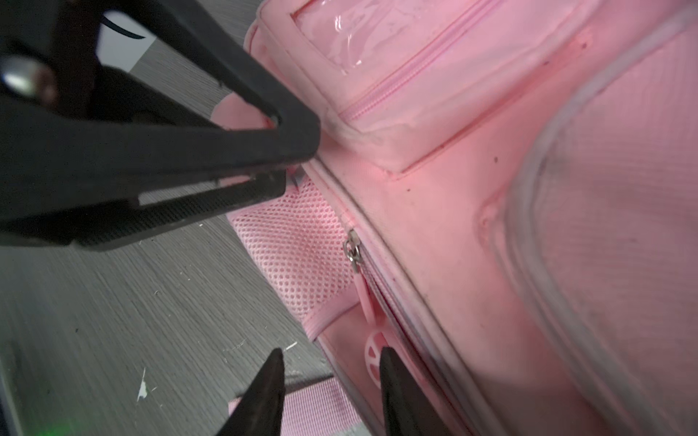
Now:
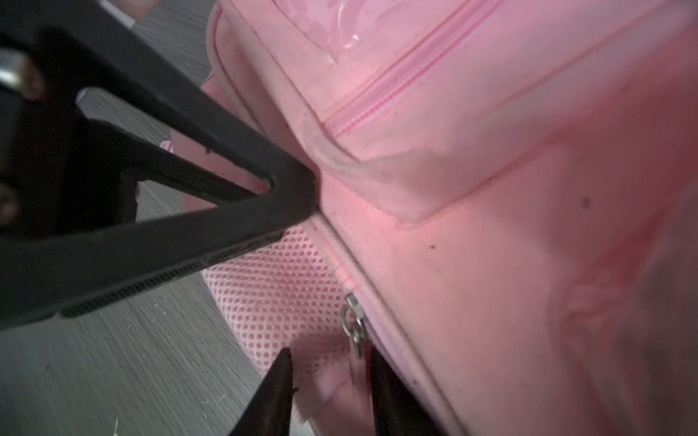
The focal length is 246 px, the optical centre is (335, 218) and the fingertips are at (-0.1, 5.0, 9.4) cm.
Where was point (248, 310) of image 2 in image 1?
[273, 252]
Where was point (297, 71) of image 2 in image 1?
[320, 80]
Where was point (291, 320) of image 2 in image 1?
[306, 261]
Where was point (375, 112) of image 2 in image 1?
[374, 107]
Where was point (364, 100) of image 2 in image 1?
[367, 100]
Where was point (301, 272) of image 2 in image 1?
[313, 230]
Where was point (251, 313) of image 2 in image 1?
[275, 254]
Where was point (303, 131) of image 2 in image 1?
[326, 119]
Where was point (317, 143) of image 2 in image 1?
[336, 126]
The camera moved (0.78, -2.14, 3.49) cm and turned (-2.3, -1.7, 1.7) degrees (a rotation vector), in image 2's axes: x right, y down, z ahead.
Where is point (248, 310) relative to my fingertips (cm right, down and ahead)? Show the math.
In image 1: (273, 252)
Lens distortion: small
Without the rotation = (273, 252) rotated by (2.3, 1.7, -1.7) degrees = (282, 243)
Disparity in y = 243 - 310 = -67 px
Pixels from centre = 243 - 218 = 25 px
Depth = (focal length · move down - pixels from centre · move ahead) / disparity = (246 · (-2.14) - 25 · 3.49) / (-67) = (-526.44 - 87.25) / (-67) = -613.69 / (-67) = 9.2 cm
Right of the camera ≈ -3.3 cm
Down from the camera ≈ 3.2 cm
From the fingertips = (right, down, depth) - fingertips = (-3.3, 3.2, 9.2) - (-0.1, 5.0, 9.4) = (-3.2, -1.8, -0.2) cm
Would the fingertips close on that exact spot? maybe
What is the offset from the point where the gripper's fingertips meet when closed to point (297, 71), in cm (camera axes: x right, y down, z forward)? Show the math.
In image 1: (320, 80)
Lens distortion: small
Without the rotation = (320, 80) rotated by (2.3, 1.7, -1.7) degrees = (323, 67)
Disparity in x = 323 - 297 = 26 px
Pixels from centre = 323 - 335 = -12 px
Depth = (focal length · move right - pixels from centre · move ahead) / disparity = (246 · 0.78 - (-12) · 3.49) / 26 = (191.88 - (-41.88)) / 26 = 233.76 / 26 = 9.0 cm
Right of the camera ≈ -1.4 cm
Down from the camera ≈ -5.1 cm
From the fingertips = (right, down, depth) - fingertips = (-1.4, -5.1, 9.0) - (-0.1, 5.0, 9.4) = (-1.3, -10.1, -0.4) cm
Would the fingertips close on that exact spot? no
